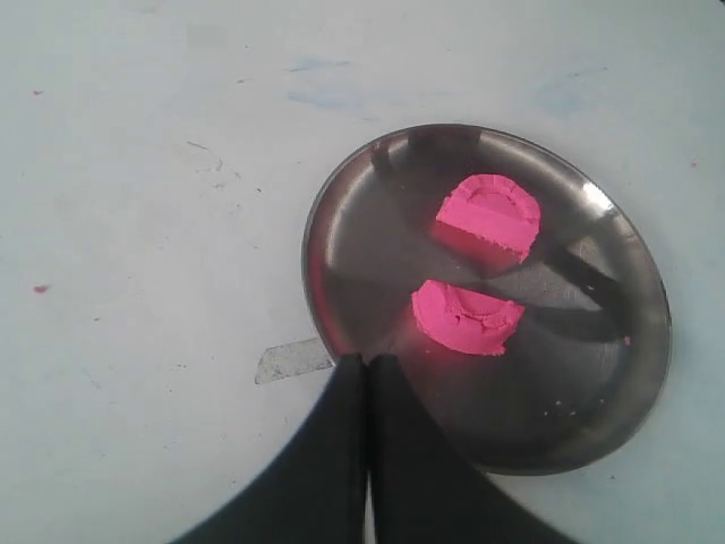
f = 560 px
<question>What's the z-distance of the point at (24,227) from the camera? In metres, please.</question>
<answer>About 0.346 metres.</answer>
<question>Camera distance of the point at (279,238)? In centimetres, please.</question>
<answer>Its depth is about 37.6 centimetres.</answer>
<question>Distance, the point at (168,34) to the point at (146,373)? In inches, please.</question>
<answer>~11.2 inches</answer>
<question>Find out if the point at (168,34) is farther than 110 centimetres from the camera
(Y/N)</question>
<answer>N.</answer>
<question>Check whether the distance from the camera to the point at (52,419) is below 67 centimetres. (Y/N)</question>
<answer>Y.</answer>
